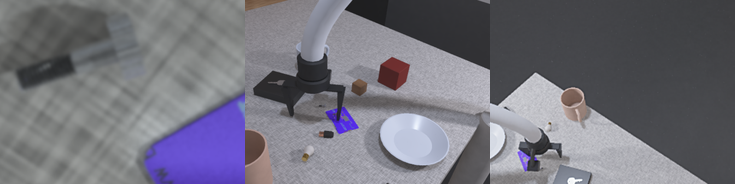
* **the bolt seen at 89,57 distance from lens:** 6.9 centimetres
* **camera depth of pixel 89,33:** 7.4 centimetres
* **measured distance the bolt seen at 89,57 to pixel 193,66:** 1.8 centimetres
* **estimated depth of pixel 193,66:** 7.7 centimetres
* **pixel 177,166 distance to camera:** 8.1 centimetres
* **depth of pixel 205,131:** 8.0 centimetres
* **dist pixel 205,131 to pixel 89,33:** 2.5 centimetres
